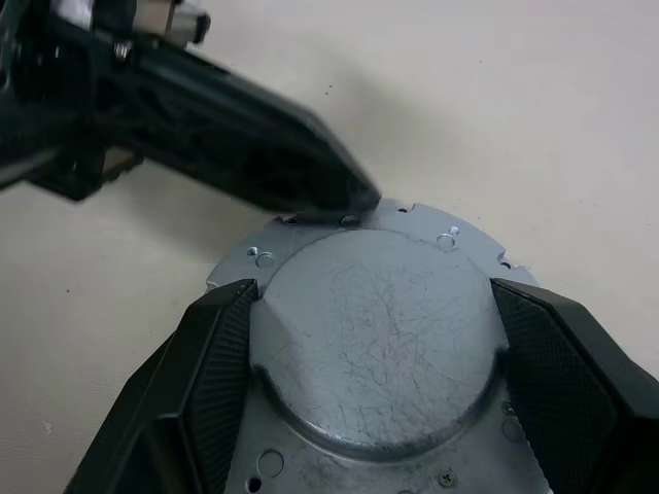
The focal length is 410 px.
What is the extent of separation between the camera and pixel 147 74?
0.088 metres

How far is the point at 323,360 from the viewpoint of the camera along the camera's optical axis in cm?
8.6

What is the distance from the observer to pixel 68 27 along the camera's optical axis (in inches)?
3.37

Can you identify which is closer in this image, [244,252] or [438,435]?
[438,435]

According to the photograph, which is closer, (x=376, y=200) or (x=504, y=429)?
(x=504, y=429)

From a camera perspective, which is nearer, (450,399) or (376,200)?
(450,399)

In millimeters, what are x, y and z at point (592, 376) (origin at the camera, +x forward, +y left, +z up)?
(61, -41, -20)

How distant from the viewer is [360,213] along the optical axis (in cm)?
11.4

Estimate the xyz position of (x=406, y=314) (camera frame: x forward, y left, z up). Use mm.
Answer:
(92, -19, -15)

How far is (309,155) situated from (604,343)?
0.071m

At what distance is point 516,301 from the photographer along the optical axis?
0.085 meters

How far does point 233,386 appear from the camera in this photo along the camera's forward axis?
0.256 ft

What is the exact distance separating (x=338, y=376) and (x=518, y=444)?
0.038 metres

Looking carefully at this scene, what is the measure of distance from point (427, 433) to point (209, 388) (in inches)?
1.65

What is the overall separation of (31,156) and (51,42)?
25mm

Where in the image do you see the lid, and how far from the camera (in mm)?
(375,328), 90 mm

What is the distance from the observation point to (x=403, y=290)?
0.314ft

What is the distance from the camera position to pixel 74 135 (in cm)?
9.6
